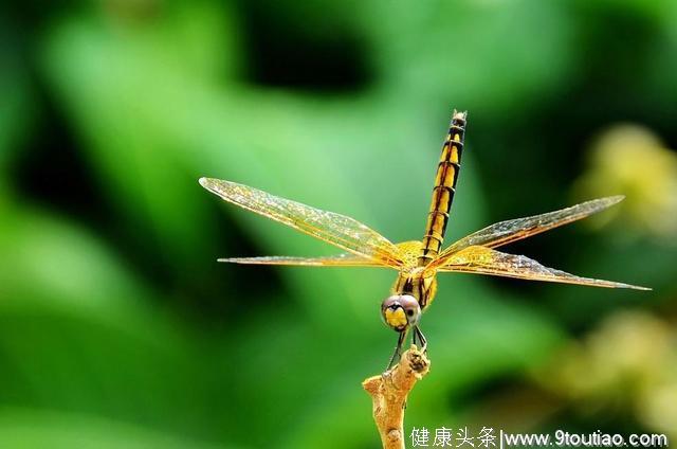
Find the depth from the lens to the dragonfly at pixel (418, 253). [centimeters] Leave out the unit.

20.8

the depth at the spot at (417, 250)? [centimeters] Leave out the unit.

20.8

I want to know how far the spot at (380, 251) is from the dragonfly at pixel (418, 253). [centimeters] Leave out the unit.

0.6

